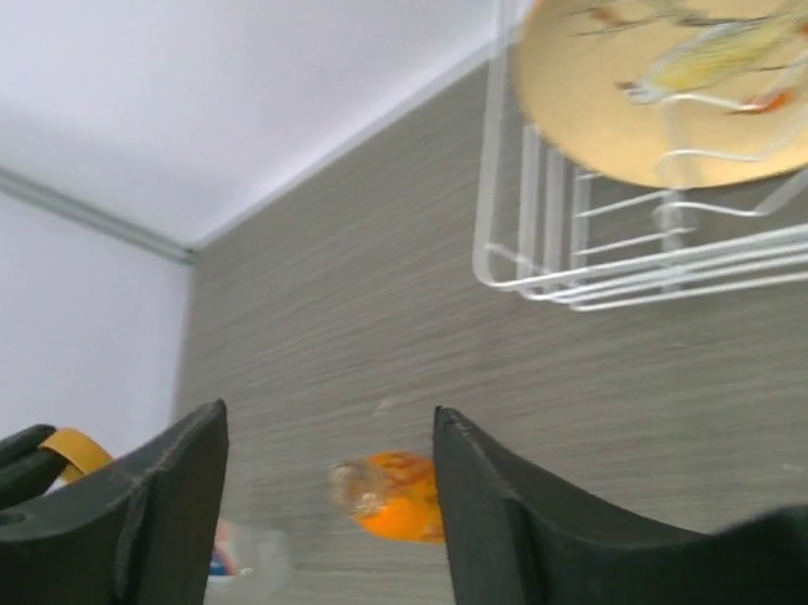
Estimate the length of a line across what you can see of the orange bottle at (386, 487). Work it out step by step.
Real size ≈ 5.9 cm
Endpoints: (386, 452), (386, 537)
Size in the image = 537 - 452 = 85 px
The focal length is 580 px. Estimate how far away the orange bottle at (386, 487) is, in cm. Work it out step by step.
Distance from the camera = focal length · real size / size in the image = 580 · 5.9 / 85 = 40.3 cm
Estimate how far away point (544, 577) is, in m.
0.071
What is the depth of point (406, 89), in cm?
63.9
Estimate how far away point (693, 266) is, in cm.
36.5
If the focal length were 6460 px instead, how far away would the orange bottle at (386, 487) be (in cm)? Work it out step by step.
Distance from the camera = focal length · real size / size in the image = 6460 · 5.9 / 85 = 448.4 cm
